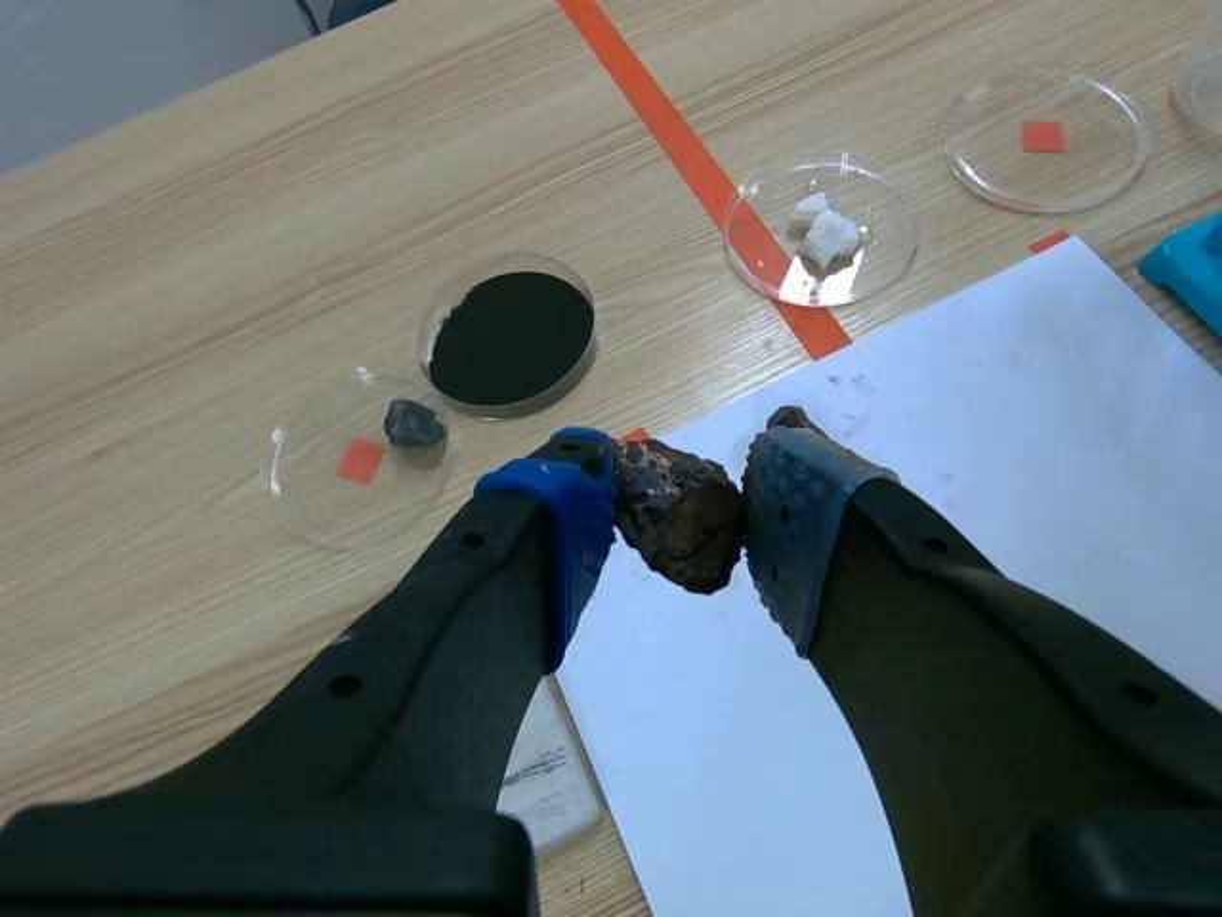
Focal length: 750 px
> I'm curious how wide the small grey stone is. (Unit: cm) Return JSON.
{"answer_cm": 2.6}
> Estimate the distance from the camera to the mineral. (Unit: cm) Return JSON.
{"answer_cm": 14.4}
> Distance of the iron filings at x=512, y=337 relative to the mineral at x=674, y=499? (Unit: cm) Return JSON.
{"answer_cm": 24.6}
